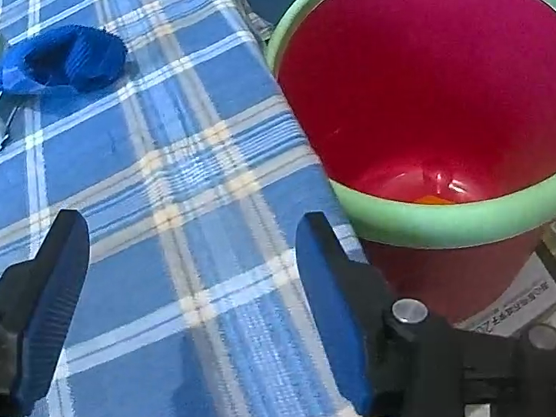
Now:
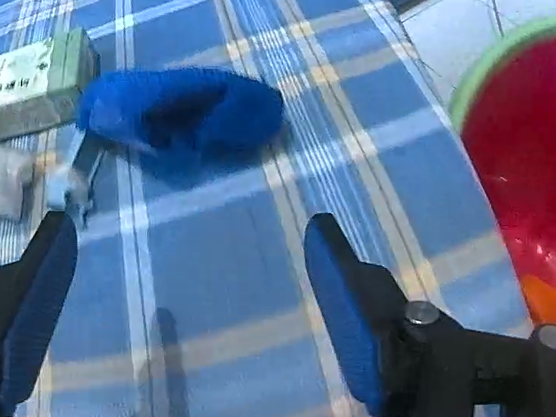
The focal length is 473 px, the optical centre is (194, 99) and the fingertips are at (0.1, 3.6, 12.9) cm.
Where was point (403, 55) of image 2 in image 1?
[221, 6]
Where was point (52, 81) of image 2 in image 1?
out of view
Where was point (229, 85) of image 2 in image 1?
[80, 30]
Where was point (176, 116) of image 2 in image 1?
[49, 58]
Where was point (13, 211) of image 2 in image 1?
out of view
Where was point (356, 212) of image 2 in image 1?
[175, 103]
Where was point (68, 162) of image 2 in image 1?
out of view
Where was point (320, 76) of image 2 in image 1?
[161, 32]
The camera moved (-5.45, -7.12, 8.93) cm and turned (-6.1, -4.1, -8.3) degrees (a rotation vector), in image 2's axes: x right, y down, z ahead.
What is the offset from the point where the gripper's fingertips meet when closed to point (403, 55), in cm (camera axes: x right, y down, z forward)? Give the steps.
In image 1: (221, 6)
Lens distortion: too large to triangulate
Depth ≈ 22.9 cm
Right of the camera ≈ 10.9 cm
Down from the camera ≈ -2.3 cm
Offset = (right, down, depth) − fingertips = (10.9, -2.3, 22.9) − (0.1, 3.6, 12.9) = (10.8, -5.9, 10.0) cm
Between the fingers? no
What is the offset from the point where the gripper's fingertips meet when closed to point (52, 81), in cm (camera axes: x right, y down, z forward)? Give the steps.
In image 1: out of view, so can't triangulate
Depth ≈ 24.4 cm
Right of the camera ≈ -7.6 cm
Down from the camera ≈ -0.9 cm
Offset = (right, down, depth) − fingertips = (-7.6, -0.9, 24.4) − (0.1, 3.6, 12.9) = (-7.7, -4.5, 11.5) cm
Between the fingers? no
